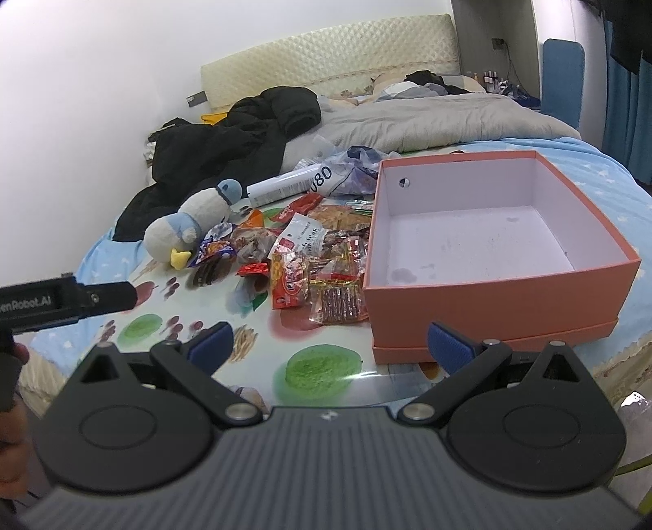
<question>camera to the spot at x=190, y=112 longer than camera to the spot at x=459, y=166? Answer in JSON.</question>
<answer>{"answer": true}</answer>
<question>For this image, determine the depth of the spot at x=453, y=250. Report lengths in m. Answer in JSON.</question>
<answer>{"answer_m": 0.46}</answer>
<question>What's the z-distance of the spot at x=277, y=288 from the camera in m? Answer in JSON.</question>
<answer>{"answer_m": 0.46}</answer>
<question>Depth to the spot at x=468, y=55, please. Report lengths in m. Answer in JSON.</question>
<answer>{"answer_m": 1.65}</answer>
